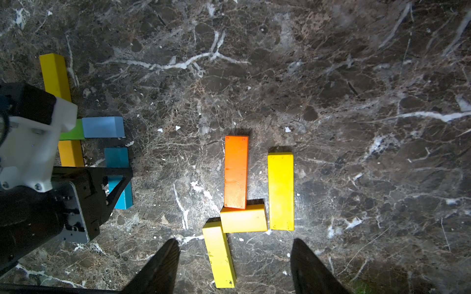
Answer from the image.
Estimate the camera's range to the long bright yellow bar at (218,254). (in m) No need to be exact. 0.23
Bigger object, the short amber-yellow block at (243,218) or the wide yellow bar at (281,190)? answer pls wide yellow bar
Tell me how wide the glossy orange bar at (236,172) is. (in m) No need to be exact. 0.03
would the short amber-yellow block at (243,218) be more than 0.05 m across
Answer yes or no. No.
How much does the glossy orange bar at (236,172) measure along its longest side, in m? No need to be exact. 0.09
